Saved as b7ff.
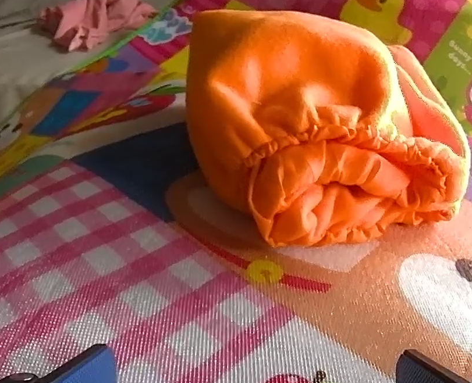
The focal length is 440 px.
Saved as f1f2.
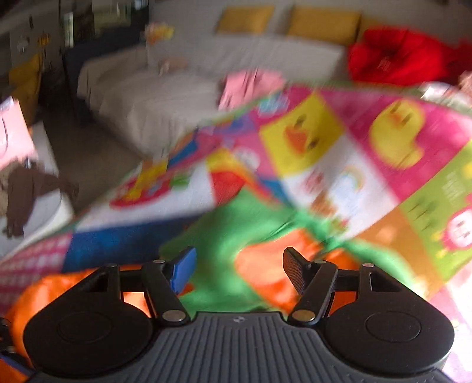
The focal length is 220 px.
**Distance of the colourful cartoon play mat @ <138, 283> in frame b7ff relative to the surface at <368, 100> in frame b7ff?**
The direct distance between the surface at <368, 100> in frame b7ff and the colourful cartoon play mat @ <138, 283> in frame b7ff works out to 154mm.

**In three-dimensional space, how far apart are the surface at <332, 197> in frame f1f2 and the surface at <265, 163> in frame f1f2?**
The Euclidean distance from the surface at <332, 197> in frame f1f2 to the surface at <265, 163> in frame f1f2 measures 186mm.

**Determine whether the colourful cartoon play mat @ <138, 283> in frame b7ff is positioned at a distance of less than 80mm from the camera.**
No.

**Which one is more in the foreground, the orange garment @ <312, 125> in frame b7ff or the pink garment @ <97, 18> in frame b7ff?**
The orange garment @ <312, 125> in frame b7ff and the pink garment @ <97, 18> in frame b7ff differ in depth, and the closer of them is the orange garment.

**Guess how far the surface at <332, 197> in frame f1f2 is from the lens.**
From where the picture was taken, the surface at <332, 197> in frame f1f2 is about 408mm away.

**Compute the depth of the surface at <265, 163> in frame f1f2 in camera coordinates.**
From the lens, the surface at <265, 163> in frame f1f2 is about 520mm away.

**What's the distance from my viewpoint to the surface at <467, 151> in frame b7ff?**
The estimated depth of the surface at <467, 151> in frame b7ff from the camera is 225mm.

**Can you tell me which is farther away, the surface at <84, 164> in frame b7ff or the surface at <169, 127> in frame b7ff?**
Comparing how far the surface at <84, 164> in frame b7ff and the surface at <169, 127> in frame b7ff are from the camera, the farther is the surface at <169, 127> in frame b7ff.

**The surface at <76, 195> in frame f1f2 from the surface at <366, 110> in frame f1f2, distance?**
The actual distance between the surface at <76, 195> in frame f1f2 and the surface at <366, 110> in frame f1f2 is close to 754mm.

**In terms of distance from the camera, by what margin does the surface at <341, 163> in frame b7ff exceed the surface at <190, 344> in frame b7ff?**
The range offset of the surface at <341, 163> in frame b7ff beyond the surface at <190, 344> in frame b7ff is 43mm.

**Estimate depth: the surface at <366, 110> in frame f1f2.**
The surface at <366, 110> in frame f1f2 has a depth from the camera of 358mm.

